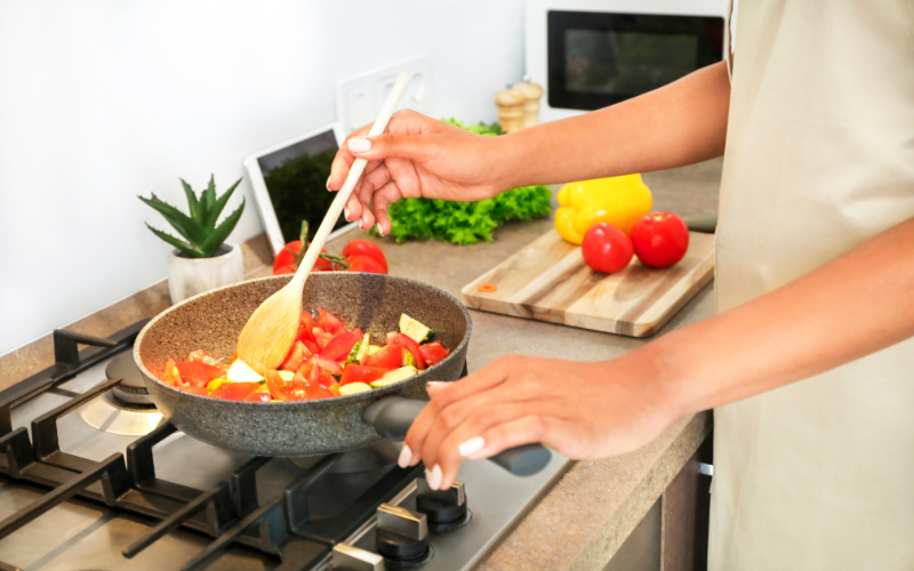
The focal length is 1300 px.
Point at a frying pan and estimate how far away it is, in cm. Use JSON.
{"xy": [309, 416], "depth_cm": 90.9}
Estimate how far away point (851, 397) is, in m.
0.999
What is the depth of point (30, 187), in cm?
114.7
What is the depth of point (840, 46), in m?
0.942
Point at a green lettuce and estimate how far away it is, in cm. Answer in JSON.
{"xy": [466, 214], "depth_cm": 141.6}
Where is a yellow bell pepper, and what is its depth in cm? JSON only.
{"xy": [601, 204], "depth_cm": 137.3}
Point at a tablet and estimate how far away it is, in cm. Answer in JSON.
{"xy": [295, 184], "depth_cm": 138.9}
